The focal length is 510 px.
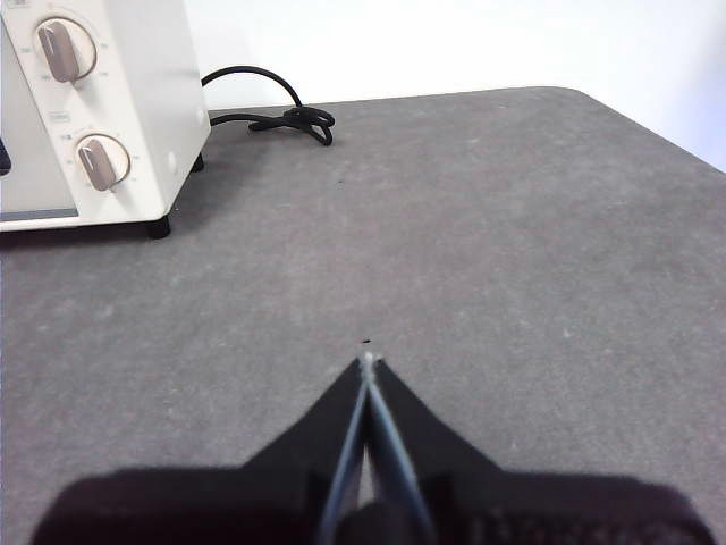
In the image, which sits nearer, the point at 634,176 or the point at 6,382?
the point at 6,382

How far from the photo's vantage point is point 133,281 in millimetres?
376

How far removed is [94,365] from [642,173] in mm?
498

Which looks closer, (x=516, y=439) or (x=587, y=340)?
(x=516, y=439)

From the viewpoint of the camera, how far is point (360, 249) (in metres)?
0.41

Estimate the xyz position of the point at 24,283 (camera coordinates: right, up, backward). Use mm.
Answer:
(-255, -9, -376)

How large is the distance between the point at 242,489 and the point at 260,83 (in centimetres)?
73.9

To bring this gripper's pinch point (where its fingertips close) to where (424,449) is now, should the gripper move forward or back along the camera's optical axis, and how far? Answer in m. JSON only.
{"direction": "back", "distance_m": 0.049}

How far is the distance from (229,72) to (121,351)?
14.10 inches

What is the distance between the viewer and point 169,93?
1.378 feet

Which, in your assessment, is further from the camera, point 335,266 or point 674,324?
point 335,266

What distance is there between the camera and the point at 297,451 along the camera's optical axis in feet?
0.27

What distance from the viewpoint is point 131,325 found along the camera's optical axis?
33.5cm

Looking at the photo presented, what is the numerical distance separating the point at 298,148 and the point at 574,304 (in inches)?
14.69

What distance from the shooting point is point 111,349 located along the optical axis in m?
0.32

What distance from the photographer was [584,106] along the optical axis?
686 mm

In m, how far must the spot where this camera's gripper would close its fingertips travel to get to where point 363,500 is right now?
0.12

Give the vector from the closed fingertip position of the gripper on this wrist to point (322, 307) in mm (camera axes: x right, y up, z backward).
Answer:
(-33, 1, -211)

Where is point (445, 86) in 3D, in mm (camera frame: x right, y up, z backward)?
(107, 270, -753)

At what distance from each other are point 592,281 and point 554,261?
0.03 meters

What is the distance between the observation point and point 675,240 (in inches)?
15.80

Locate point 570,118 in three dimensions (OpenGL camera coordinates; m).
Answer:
(0.249, 0.192, -0.647)

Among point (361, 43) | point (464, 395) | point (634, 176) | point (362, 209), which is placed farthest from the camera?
point (361, 43)

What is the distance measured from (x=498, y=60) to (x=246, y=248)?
1.692ft

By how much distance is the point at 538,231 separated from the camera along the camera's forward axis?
420 mm

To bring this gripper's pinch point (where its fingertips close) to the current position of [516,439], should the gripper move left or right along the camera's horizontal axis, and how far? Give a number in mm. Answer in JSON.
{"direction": "right", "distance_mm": 71}

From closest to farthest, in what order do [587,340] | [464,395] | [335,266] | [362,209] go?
1. [464,395]
2. [587,340]
3. [335,266]
4. [362,209]
